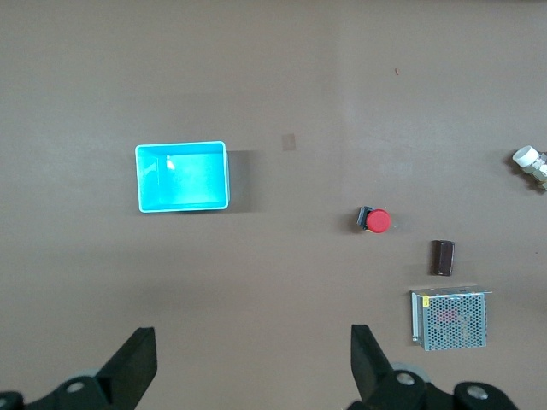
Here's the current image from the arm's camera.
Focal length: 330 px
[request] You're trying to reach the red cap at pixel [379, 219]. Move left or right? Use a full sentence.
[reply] In this image, the red cap at pixel [379, 219] sits on the gripper's right.
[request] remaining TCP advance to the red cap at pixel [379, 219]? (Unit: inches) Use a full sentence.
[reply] Moving straight along its axis, the tool tip reaches the level of the red cap at pixel [379, 219] after 14.3 in.
